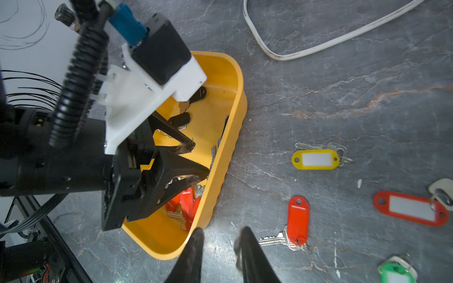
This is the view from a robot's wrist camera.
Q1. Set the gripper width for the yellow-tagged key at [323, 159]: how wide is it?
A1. 2.2 cm

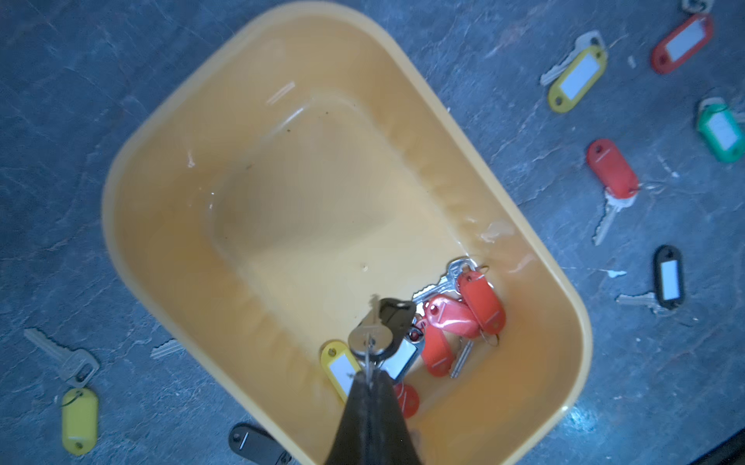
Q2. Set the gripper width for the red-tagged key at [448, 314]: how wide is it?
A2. 2.3 cm

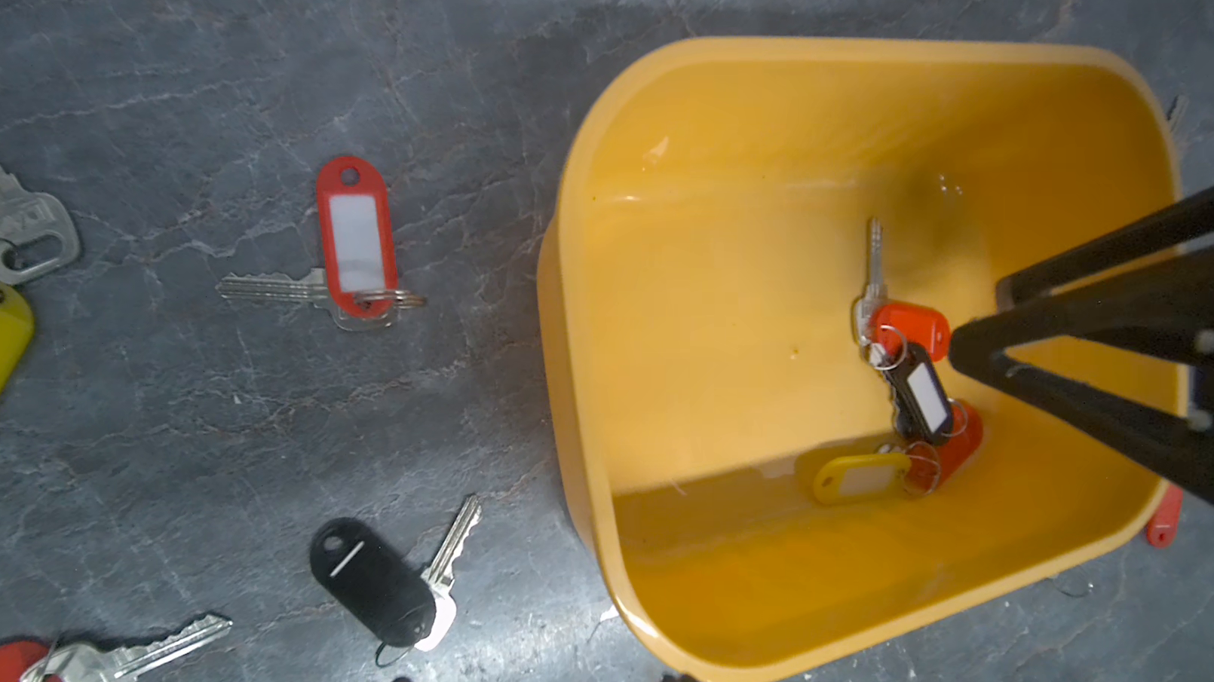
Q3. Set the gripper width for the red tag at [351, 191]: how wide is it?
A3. 2.2 cm

